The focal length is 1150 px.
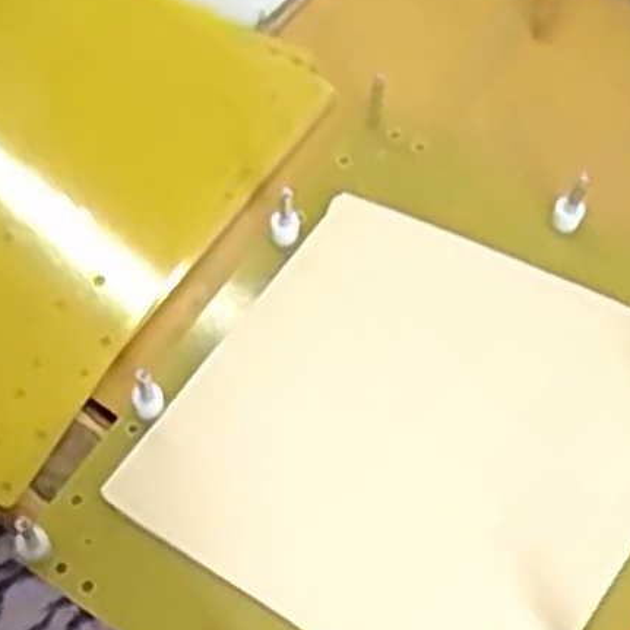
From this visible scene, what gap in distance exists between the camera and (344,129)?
507 mm

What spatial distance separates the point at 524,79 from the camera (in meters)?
0.53

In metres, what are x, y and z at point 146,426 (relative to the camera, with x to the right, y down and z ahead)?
(-0.064, 0.042, 0.433)

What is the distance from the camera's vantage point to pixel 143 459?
42.6 cm

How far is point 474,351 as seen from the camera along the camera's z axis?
18.16 inches

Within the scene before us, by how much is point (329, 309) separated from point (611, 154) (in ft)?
0.48

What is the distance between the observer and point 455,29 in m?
0.54

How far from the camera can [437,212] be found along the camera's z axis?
0.49 m

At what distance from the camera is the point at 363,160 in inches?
19.69

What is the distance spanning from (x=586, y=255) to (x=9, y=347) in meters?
0.24

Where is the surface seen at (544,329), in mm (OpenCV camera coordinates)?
(89, 6, 467)

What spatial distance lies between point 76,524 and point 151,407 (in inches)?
2.04

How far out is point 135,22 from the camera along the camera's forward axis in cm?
52.6

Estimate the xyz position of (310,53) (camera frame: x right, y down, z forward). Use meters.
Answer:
(-0.003, -0.118, 0.528)

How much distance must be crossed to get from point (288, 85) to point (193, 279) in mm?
106

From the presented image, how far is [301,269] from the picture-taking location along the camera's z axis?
0.47m
